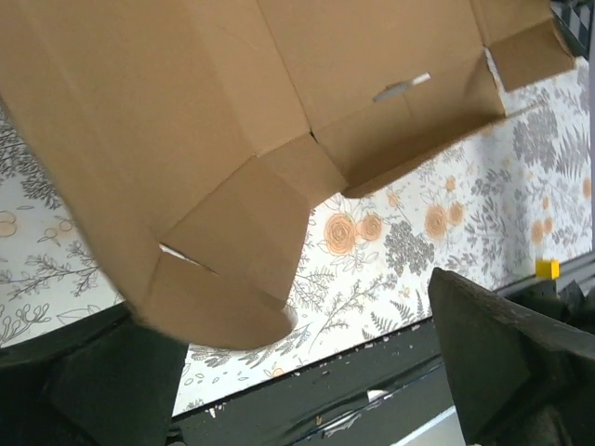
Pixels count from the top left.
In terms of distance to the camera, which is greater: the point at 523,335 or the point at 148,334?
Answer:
point at 148,334
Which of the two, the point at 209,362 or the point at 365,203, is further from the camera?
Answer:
point at 365,203
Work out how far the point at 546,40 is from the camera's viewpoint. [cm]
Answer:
34.6
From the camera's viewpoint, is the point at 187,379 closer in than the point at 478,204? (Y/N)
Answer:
Y
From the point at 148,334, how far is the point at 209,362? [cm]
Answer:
22.1
